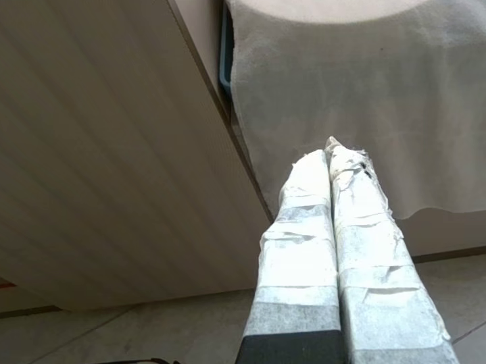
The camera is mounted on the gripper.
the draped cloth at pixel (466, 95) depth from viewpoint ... 389 mm
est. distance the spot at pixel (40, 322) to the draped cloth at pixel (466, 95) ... 844 mm
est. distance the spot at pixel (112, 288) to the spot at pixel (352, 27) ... 563 mm
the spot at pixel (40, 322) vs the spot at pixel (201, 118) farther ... The spot at pixel (40, 322)
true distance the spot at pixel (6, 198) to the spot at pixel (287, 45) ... 351 mm
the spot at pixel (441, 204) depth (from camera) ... 524 mm
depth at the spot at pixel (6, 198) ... 505 mm
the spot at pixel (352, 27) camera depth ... 355 mm
